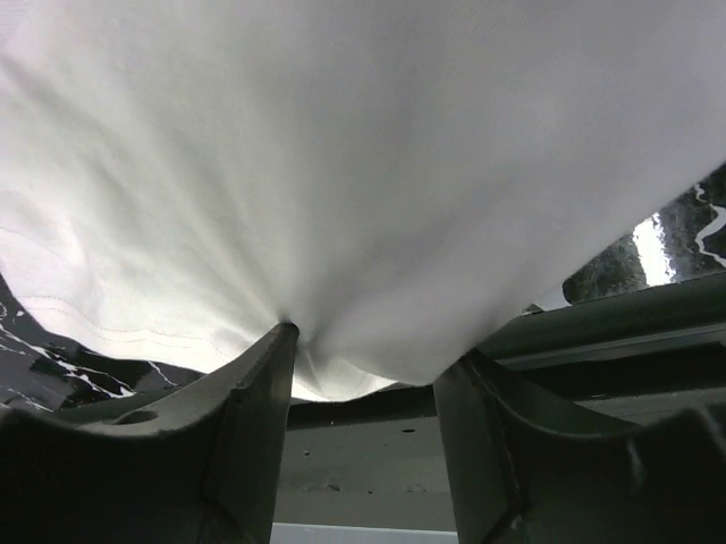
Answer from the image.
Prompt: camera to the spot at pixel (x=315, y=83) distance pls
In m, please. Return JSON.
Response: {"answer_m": 0.087}

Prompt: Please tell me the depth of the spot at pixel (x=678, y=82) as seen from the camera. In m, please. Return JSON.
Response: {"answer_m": 0.074}

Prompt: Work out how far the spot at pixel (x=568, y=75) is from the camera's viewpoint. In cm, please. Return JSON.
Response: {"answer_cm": 7.7}

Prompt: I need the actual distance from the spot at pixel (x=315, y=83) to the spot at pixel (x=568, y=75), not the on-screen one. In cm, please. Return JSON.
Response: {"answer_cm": 4.7}

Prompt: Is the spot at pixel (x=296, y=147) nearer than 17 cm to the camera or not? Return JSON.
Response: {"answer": true}

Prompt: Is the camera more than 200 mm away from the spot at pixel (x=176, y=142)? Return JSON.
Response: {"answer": false}

